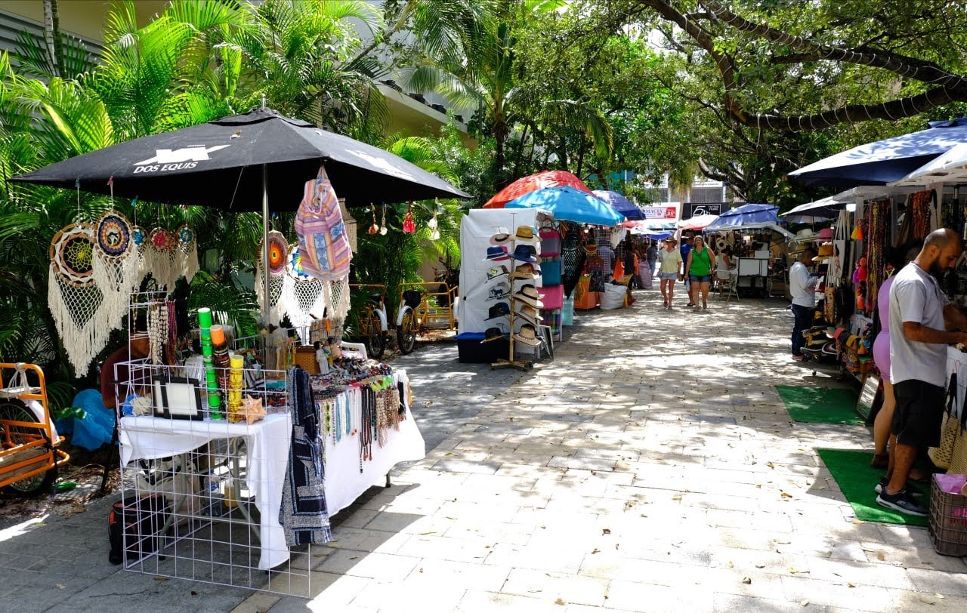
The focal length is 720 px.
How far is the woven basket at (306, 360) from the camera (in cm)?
482.4
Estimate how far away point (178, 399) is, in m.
3.982
